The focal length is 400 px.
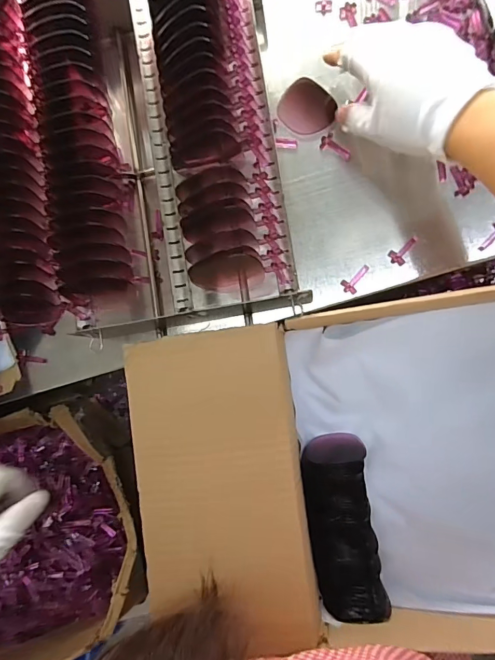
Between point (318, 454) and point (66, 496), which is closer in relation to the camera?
point (318, 454)

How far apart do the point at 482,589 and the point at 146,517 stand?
30.6 cm

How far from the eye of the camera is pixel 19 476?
1.110 ft

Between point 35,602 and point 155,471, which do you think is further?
point 35,602

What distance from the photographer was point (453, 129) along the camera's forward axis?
278mm

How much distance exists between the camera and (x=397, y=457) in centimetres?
38.1

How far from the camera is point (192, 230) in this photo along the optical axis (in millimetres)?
309

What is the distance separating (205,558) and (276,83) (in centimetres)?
44.1

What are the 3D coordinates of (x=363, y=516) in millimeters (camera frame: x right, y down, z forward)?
(107, 171, 354)

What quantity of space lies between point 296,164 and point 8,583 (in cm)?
60.5

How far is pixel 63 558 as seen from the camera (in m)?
0.505

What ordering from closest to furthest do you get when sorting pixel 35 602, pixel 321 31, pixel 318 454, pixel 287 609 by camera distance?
pixel 287 609
pixel 318 454
pixel 321 31
pixel 35 602

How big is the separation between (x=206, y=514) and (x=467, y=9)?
51.2cm

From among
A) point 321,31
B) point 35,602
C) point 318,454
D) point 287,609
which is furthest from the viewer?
point 35,602

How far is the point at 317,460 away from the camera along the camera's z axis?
36.2 centimetres

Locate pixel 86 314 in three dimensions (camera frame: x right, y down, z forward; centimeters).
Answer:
(-13.5, -1.1, 34.6)

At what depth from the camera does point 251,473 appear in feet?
1.090

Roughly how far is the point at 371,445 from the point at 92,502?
35.0 centimetres

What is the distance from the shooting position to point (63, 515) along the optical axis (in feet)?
1.621

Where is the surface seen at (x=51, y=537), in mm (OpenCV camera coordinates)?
(-246, 264, 504)

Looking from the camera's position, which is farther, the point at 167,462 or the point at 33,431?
the point at 33,431

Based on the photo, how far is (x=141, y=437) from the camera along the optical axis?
1.124 ft

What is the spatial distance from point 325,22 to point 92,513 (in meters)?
0.598
